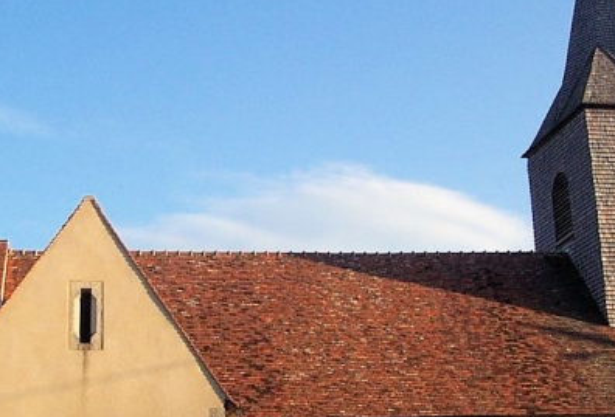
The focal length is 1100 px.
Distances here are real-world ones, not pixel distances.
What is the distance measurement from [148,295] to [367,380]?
6356 millimetres

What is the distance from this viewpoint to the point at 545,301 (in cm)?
2634

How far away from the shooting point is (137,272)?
18.0 meters

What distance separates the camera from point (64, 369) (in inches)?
681

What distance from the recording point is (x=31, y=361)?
17.2 meters

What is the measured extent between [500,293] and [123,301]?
451 inches

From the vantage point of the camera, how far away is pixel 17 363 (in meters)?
17.1

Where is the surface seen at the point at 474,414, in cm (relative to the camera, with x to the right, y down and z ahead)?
(329, 408, 2204)

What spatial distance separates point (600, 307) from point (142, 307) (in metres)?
12.7

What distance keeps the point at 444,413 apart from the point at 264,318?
4.47 meters

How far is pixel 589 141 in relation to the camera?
2761cm

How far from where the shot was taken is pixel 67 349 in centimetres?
1738

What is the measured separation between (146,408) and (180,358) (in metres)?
0.96

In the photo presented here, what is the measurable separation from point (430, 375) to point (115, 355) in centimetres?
791

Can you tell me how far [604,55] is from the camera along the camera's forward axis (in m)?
29.5

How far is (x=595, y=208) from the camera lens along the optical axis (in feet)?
88.4

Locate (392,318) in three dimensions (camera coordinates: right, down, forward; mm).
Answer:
(1881, 2457, 24700)

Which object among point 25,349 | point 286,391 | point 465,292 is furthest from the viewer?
point 465,292

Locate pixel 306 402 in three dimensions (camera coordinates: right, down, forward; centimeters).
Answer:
(-2, 379, 2162)

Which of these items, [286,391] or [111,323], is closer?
[111,323]

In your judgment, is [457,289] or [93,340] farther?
[457,289]

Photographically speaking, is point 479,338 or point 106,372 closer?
point 106,372

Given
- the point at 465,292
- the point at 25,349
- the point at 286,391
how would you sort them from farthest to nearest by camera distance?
the point at 465,292 → the point at 286,391 → the point at 25,349
